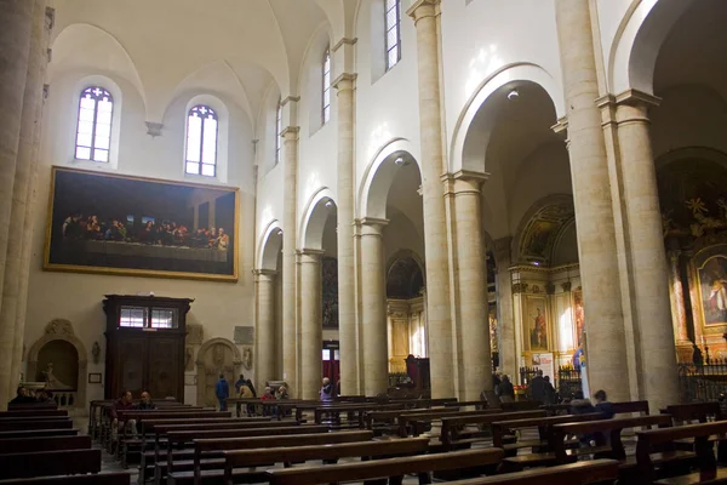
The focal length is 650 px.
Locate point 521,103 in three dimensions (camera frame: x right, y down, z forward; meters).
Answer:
(4.44, -3.90, 18.19)

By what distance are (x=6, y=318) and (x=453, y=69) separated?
33.1 ft

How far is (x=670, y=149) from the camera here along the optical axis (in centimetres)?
1747

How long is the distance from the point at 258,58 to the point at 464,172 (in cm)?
1343

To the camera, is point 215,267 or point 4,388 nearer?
point 4,388

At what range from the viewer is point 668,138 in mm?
17547

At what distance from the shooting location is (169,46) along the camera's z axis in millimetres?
24891

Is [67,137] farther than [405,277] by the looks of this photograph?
No

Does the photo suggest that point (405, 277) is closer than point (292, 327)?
No

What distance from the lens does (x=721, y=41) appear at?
14695mm

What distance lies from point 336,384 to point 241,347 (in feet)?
14.2

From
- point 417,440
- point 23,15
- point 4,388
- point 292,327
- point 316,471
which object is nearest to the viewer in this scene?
point 316,471

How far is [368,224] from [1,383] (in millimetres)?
10777

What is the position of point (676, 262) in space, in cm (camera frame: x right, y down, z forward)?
(878, 56, 1816)

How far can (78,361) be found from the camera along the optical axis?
23094 mm

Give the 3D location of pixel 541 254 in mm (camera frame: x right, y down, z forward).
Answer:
(6253, 405, 22812)

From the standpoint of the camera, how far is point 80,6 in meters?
22.2

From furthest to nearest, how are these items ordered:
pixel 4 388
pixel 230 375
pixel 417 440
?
pixel 230 375, pixel 4 388, pixel 417 440

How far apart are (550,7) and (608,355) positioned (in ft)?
20.7

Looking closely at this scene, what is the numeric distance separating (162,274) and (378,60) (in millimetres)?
12196

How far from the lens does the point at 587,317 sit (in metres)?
9.94

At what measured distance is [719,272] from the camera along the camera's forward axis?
56.8ft

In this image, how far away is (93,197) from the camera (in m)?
24.2
